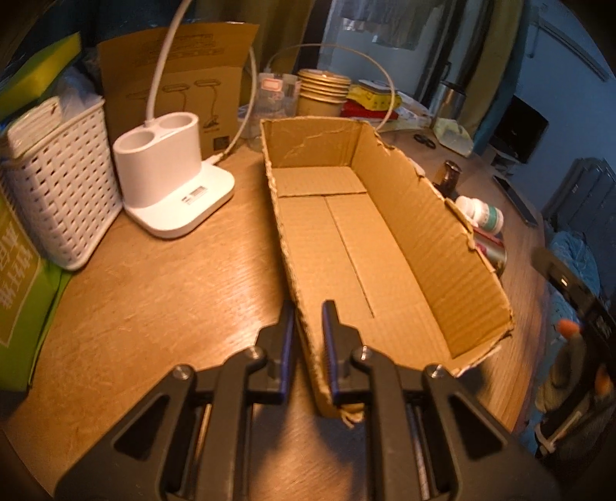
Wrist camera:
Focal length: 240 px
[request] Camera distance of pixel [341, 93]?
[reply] Around 257 millimetres
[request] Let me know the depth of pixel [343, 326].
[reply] Around 99 millimetres
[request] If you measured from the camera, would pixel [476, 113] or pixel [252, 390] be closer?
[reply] Pixel [252, 390]
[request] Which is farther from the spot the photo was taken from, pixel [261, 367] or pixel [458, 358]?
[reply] Pixel [458, 358]
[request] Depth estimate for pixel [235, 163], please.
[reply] Around 264 millimetres
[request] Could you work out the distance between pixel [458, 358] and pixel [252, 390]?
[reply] Around 152 millimetres
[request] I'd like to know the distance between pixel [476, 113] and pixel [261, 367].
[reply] Around 1328 millimetres
